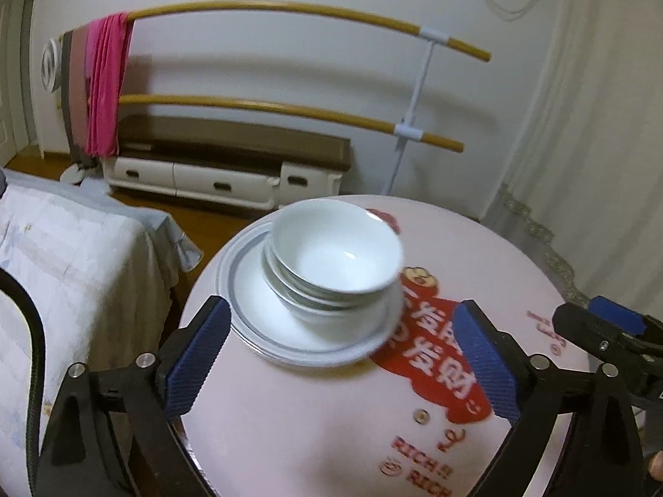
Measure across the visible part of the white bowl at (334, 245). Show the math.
Physical size ≈ 12.4 cm
Opposite edges: (272, 229), (401, 264)
Apparent size = √((401 − 272)² + (264 − 229)²) = 134 px
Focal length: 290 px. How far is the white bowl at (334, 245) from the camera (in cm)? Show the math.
Distance = focal length × physical size / apparent size = 290 × 12.4 / 134 = 26.8 cm
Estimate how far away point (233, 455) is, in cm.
17.5
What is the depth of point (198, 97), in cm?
112.5
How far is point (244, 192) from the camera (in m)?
1.411
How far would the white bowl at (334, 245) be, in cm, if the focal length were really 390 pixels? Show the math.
Distance = focal length × physical size / apparent size = 390 × 12.4 / 134 = 36.1 cm
